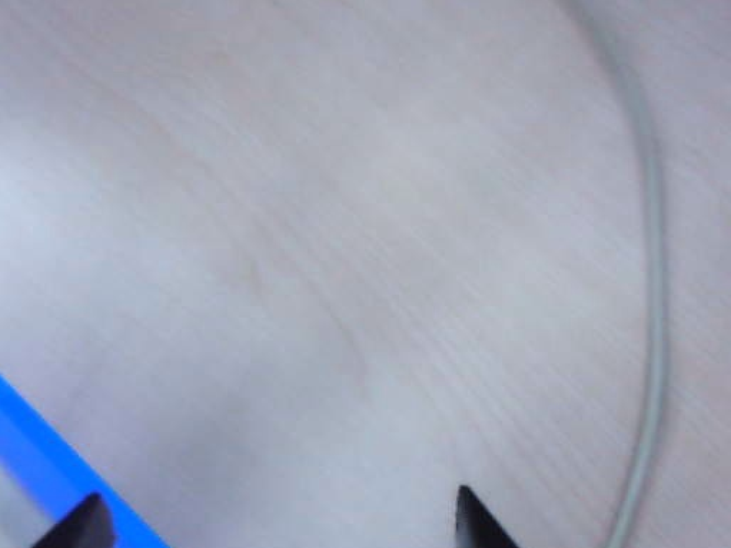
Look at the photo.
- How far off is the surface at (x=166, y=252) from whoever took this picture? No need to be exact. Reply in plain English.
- Along the camera's viewing axis, the surface at (x=166, y=252) is 23 cm out.
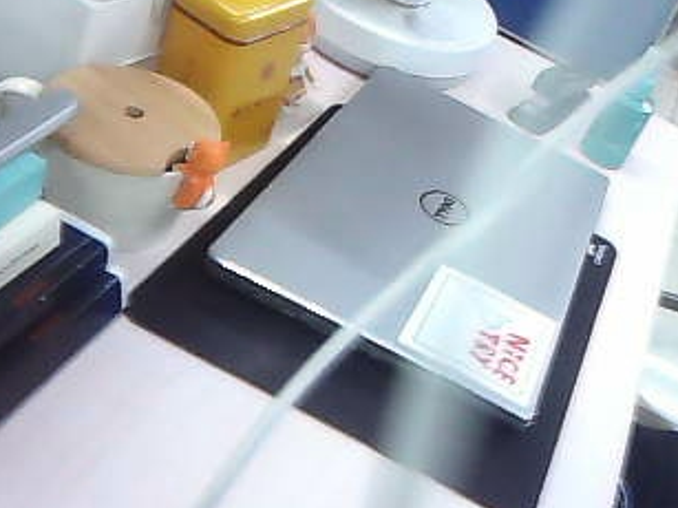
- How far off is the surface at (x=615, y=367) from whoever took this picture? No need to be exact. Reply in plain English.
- Along the camera's viewing axis, the surface at (x=615, y=367) is 70 cm out.
